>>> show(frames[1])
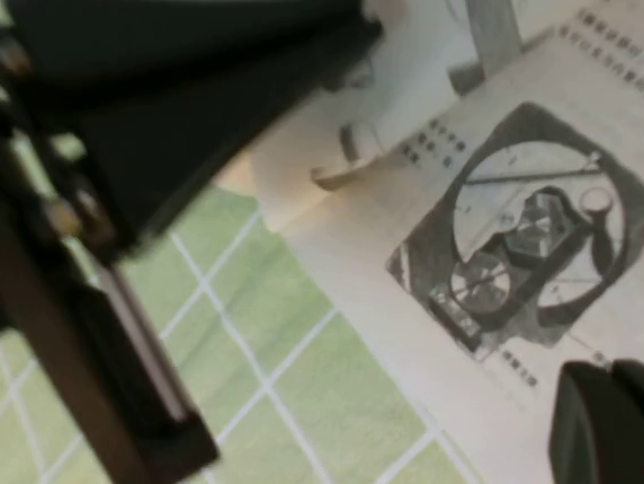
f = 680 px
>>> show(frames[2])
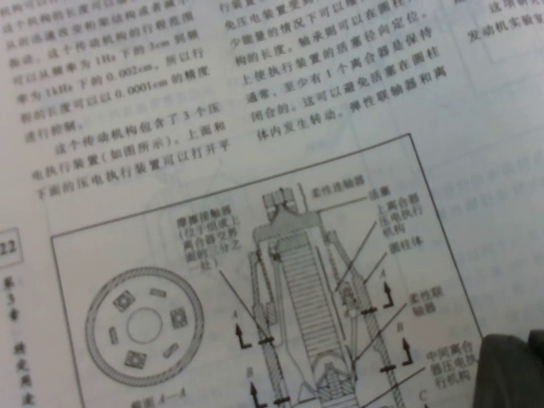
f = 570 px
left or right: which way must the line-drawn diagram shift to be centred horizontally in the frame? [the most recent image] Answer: Right.
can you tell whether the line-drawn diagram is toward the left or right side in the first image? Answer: Right.
